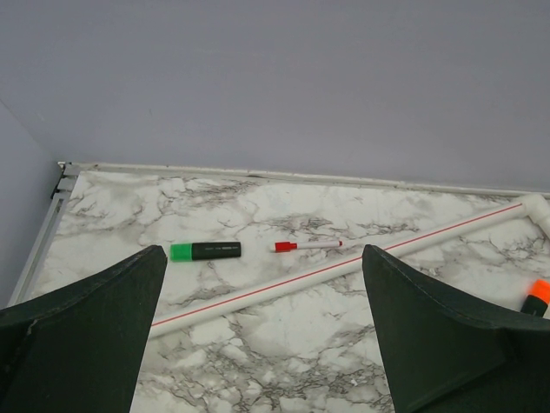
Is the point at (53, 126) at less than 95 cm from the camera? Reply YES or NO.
YES

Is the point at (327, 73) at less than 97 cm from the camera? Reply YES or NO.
YES

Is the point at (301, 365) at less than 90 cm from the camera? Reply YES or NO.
YES

